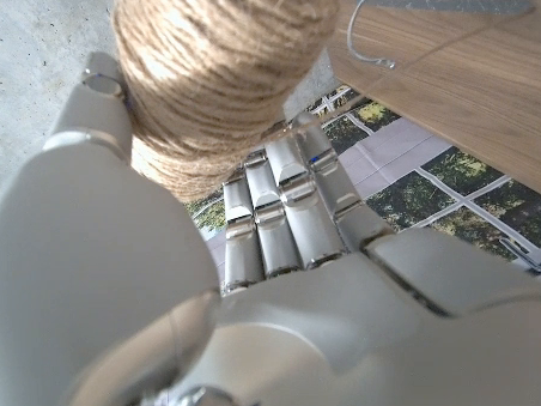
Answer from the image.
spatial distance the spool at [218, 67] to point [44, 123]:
95.0 cm.
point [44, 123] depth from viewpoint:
72.6 cm.
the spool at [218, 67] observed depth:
7.6 cm.
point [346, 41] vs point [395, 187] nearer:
Point [395, 187].
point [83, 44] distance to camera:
67.3 cm.
